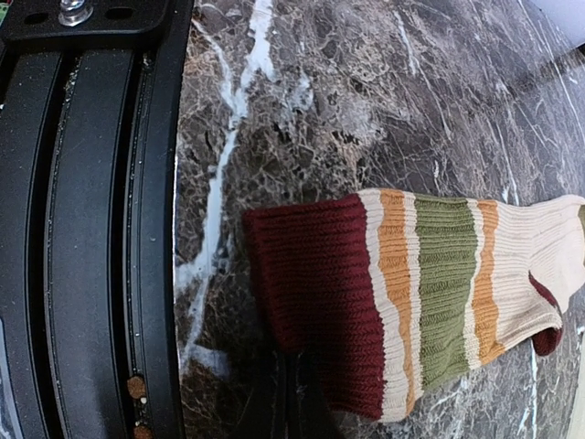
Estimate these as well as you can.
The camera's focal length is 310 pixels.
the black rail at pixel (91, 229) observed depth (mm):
84
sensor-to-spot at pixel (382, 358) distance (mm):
96
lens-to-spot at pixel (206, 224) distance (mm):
97
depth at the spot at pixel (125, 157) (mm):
93
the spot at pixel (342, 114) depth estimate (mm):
120
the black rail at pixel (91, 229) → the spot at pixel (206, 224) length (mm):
37
